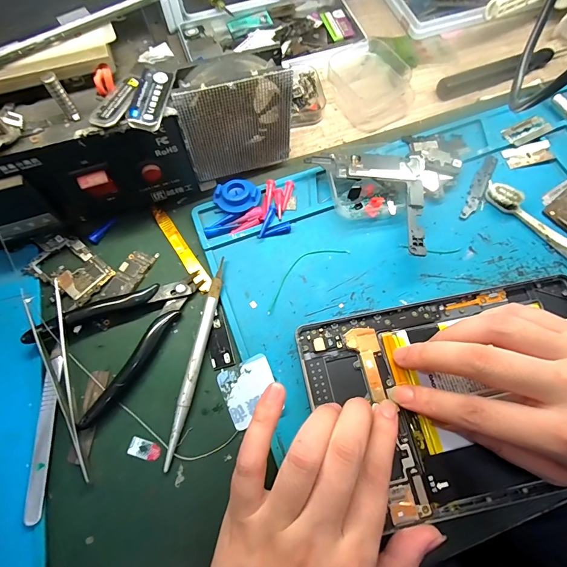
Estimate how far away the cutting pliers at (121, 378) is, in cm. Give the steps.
Edge pixels: (46, 340), (190, 278)
Real size across the line of sight ≈ 10.8 cm
Size in pixels = sqrt((190 - 46)^2 + (340 - 278)^2) = 157 px
Focal length ≈ 340 px
Distance from the camera = focal length * real size / size in pixels = 340 * 10.8 / 157 = 23.4 cm
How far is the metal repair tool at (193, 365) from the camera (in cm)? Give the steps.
Edge pixels: (222, 258), (165, 473)
Real size across the line of sight ≈ 15.4 cm
Size in pixels = sqrt((222 - 165)^2 + (473 - 258)^2) = 222 px
Distance from the camera = focal length * real size / size in pixels = 340 * 15.4 / 222 = 23.6 cm
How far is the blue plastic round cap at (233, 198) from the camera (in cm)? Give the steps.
Edge pixels: (213, 196), (261, 196)
Real size across the line of sight ≈ 3.9 cm
Size in pixels = 261 - 213 = 48 px
Distance from the camera = focal length * real size / size in pixels = 340 * 3.9 / 48 = 27.6 cm
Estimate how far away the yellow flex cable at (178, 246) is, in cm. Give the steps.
Edge pixels: (153, 209), (208, 291)
Real size across the line of sight ≈ 7.8 cm
Size in pixels = sqrt((208 - 153)^2 + (291 - 209)^2) = 99 px
Distance from the camera = focal length * real size / size in pixels = 340 * 7.8 / 99 = 26.8 cm
